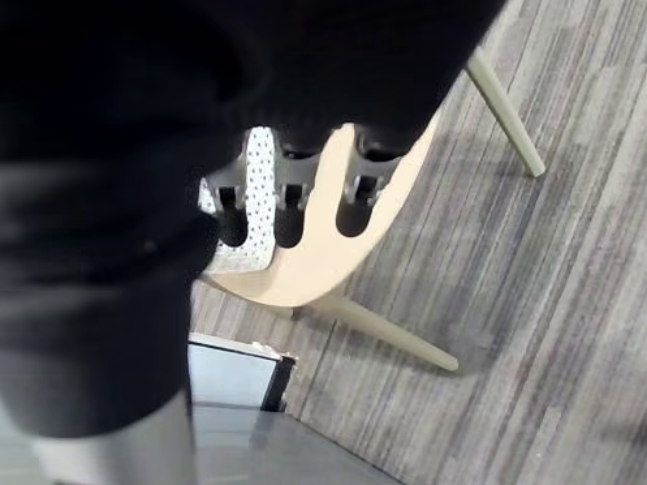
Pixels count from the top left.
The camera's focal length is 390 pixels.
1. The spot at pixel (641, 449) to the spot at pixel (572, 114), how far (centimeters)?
50 centimeters
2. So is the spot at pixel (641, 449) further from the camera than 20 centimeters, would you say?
Yes
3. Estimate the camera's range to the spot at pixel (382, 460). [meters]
0.69 meters
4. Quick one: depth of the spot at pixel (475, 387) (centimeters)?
64 centimeters
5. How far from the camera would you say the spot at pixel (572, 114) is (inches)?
28 inches
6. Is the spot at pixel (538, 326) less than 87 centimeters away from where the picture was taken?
Yes
